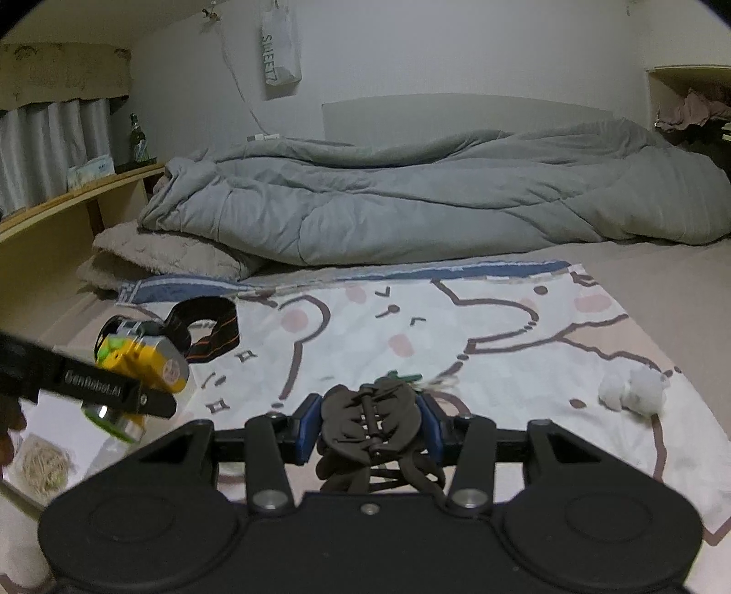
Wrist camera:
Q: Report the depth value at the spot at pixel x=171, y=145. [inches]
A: Its depth is about 44.1 inches.
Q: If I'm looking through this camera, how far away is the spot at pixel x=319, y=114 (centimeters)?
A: The depth is 108.4 centimeters.
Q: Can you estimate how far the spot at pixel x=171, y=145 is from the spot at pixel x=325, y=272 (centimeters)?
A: It's about 104.9 centimeters.
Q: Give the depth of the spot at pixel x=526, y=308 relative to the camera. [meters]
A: The spot at pixel x=526, y=308 sits about 0.482 meters away.
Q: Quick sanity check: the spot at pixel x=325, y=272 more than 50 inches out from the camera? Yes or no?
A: No.
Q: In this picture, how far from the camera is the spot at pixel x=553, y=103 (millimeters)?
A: Roughly 978 millimeters.
